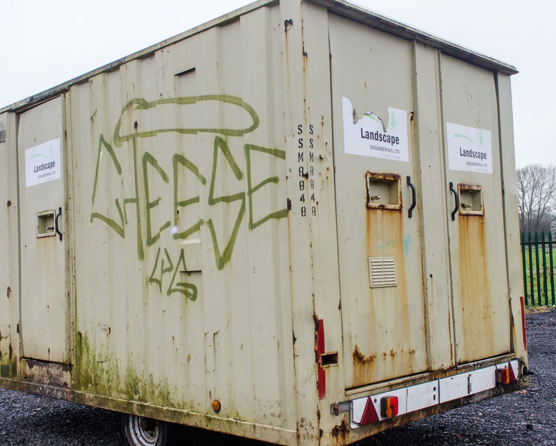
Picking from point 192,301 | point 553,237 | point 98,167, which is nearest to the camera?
point 192,301

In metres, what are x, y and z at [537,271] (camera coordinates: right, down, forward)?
(5.30, 0.99, 11.97)

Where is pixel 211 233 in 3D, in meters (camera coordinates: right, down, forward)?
(-0.40, 0.06, 3.47)

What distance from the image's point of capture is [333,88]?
3234mm

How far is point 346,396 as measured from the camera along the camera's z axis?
10.1ft

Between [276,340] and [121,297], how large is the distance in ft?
4.75

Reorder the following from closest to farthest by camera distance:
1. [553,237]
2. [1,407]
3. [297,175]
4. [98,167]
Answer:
[297,175], [98,167], [1,407], [553,237]

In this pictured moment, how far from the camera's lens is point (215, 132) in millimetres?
3471

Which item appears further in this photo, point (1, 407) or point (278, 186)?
point (1, 407)

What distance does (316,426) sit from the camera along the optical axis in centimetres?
292

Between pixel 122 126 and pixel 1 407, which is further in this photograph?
pixel 1 407

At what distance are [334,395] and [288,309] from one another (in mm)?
505

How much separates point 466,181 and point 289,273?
65.5 inches

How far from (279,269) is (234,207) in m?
0.49

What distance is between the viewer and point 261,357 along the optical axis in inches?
125

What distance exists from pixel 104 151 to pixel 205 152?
1.07m

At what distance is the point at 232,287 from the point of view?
10.9 ft

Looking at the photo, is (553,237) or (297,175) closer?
(297,175)

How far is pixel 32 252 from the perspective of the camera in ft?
15.8

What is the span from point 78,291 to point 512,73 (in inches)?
146

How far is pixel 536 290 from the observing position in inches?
533

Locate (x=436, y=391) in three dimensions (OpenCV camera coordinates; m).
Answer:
(0.96, 1.02, 3.53)

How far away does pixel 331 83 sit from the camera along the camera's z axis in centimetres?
323
